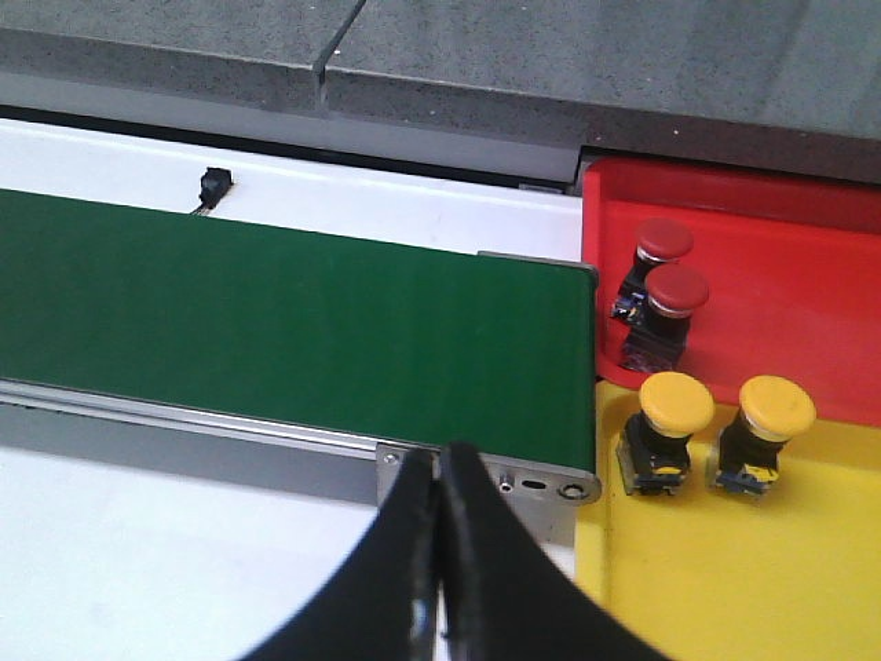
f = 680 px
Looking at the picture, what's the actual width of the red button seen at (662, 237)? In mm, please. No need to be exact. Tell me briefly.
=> roughly 35 millimetres
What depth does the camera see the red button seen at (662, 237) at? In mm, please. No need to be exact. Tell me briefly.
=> 452 millimetres from the camera.
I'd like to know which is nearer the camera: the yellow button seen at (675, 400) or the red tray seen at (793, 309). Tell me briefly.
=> The yellow button is nearer the lens.
